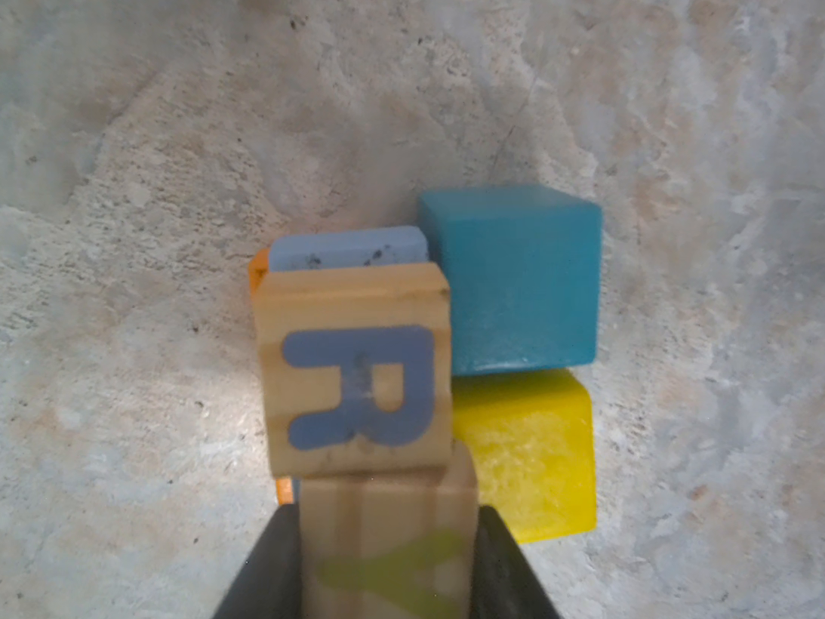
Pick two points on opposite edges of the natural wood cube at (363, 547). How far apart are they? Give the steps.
Real size ≈ 2.8 cm
Opposite edges: (302, 550), (473, 544)
Size in the image = √((473 − 302)² + (550 − 544)²) = 171 px
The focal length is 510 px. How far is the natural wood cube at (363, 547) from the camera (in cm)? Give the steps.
Depth = focal length × real size / size in the image = 510 × 2.8 / 171 = 8.4 cm
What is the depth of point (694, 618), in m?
0.149
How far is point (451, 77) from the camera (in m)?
0.114
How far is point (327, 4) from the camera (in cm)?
10.9
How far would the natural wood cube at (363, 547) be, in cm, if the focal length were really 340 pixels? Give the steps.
Depth = focal length × real size / size in the image = 340 × 2.8 / 171 = 5.6 cm
